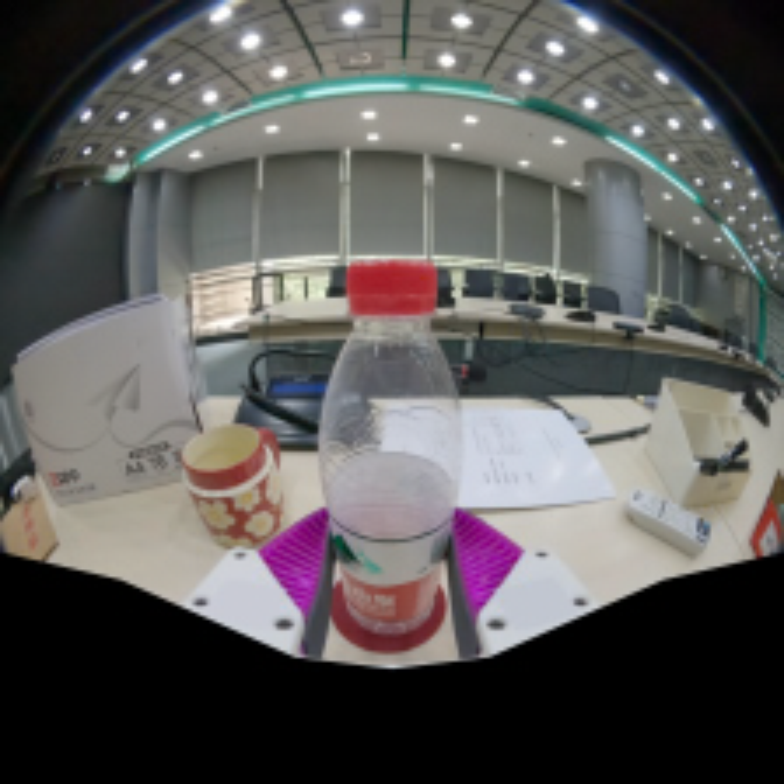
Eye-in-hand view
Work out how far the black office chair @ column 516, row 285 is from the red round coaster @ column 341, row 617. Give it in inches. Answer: About 202.3 in
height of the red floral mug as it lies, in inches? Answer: About 3.6 in
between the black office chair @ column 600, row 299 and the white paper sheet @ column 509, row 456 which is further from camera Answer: The black office chair
